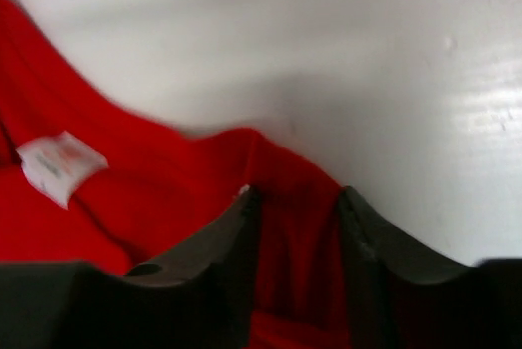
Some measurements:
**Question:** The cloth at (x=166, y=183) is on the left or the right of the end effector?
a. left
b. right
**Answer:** a. left

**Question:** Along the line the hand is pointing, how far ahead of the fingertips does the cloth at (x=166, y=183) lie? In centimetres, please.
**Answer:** 1.2 cm

